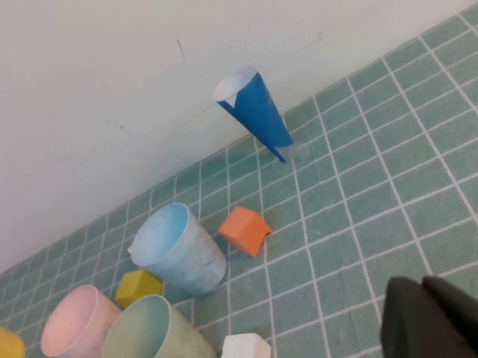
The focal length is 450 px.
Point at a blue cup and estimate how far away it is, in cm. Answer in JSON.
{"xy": [243, 95], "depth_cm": 45.9}
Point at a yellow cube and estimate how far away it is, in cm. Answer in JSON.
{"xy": [138, 283], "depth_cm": 49.4}
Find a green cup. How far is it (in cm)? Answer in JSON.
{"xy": [150, 330], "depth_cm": 41.2}
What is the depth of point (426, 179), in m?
0.42
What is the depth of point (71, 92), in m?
0.58
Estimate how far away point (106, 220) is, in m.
0.72
